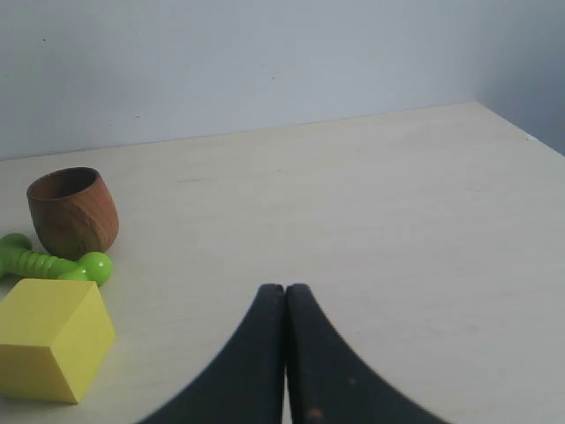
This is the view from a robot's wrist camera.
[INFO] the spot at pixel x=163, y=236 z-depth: 18.2in
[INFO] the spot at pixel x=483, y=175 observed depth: 20.1in
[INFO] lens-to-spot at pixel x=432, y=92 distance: 27.4in
